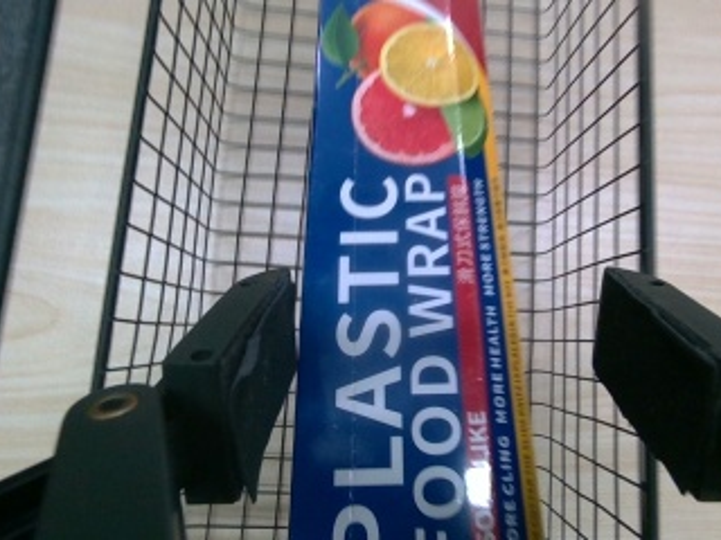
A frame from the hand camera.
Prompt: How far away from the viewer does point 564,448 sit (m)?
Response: 0.202 m

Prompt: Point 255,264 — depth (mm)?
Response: 211 mm

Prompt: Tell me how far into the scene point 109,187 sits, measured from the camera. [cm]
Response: 21.7 cm

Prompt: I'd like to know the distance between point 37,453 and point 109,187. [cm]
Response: 11.1 cm

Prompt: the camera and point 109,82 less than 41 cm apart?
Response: yes

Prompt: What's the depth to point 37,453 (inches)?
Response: 8.0 in

